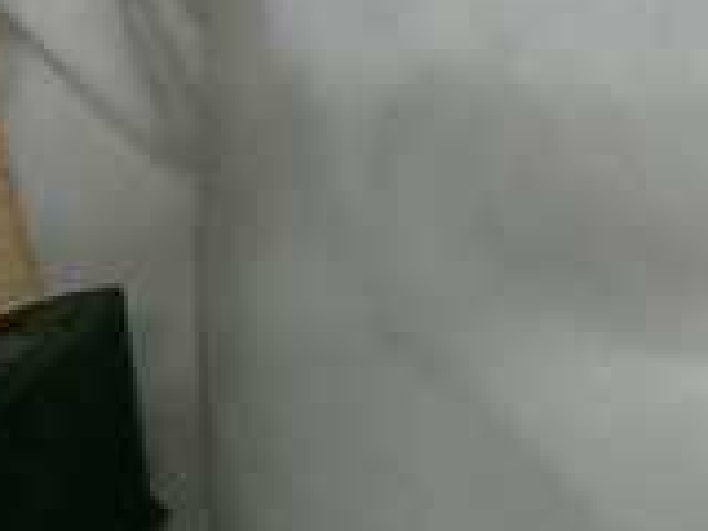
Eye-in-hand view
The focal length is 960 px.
3D distance between the point at (x=457, y=103) and the point at (x=214, y=126): 1.1 inches
direct distance the point at (x=90, y=528)–the point at (x=559, y=161): 2.5 inches
the point at (x=90, y=528) observed depth: 3.3 inches
camera-to-point at (x=471, y=258) distance: 4.0 inches
d(the point at (x=471, y=258), the point at (x=311, y=267)): 0.7 inches
the point at (x=214, y=126) distance to camera: 4.3 inches
the point at (x=457, y=272) depth value: 3.9 inches
the point at (x=559, y=161) camera distance: 4.3 inches
